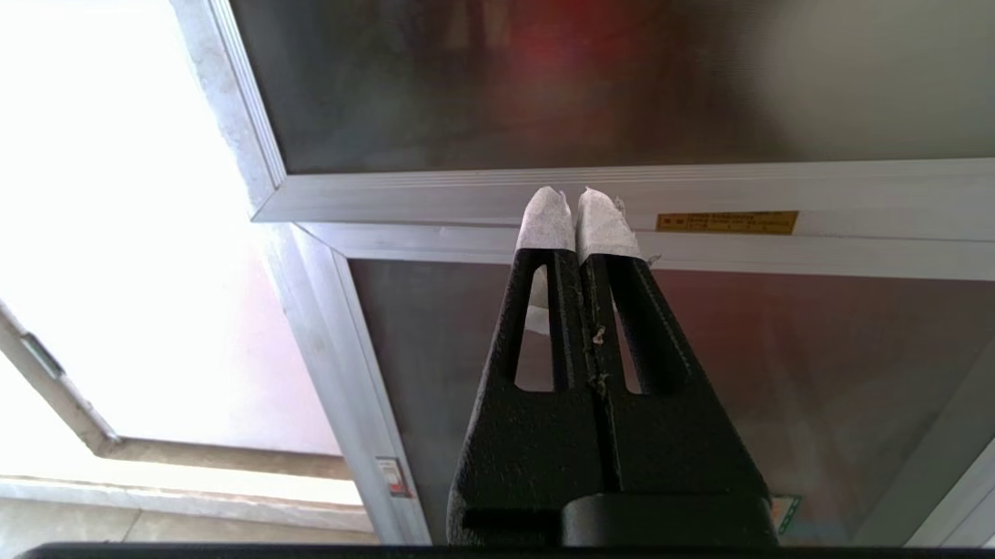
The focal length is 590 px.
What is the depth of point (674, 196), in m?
0.374
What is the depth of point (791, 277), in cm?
39.8
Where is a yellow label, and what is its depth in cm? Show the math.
Pixel: (725, 222)
Endpoints: (655, 225), (795, 222)
Apparent size = √((795 − 655)² + (225 − 222)²) = 140 px
Actual size ≈ 8.8 cm
Distance from the camera = focal length × actual size / apparent size = 590 × 8.8 / 140 = 37.1 cm
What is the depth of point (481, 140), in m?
0.376
